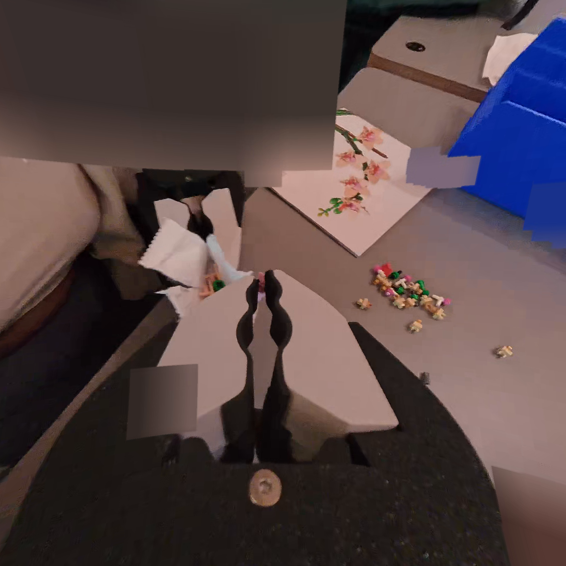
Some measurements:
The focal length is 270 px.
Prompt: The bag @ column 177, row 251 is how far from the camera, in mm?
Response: I'd say 191 mm.

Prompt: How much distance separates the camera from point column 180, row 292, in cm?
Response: Looks like 18.5 cm.

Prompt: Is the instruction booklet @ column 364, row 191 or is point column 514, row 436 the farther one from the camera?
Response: The farther one is the instruction booklet @ column 364, row 191.

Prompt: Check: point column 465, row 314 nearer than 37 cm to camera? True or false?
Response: true

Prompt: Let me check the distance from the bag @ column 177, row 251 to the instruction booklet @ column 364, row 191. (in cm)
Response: Approximately 25.3 cm.

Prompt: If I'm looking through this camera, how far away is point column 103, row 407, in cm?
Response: I'd say 6.3 cm.

